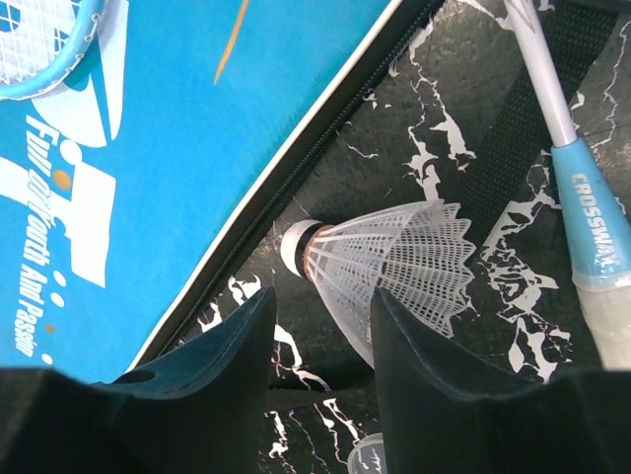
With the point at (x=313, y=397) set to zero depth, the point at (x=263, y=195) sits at -2.5 inches.
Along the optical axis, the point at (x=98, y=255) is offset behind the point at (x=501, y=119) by 4.2 inches.
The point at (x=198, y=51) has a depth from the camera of 6.9 inches.
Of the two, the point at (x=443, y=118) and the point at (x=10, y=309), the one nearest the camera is the point at (x=443, y=118).
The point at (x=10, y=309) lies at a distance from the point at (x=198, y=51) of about 10.6 inches.
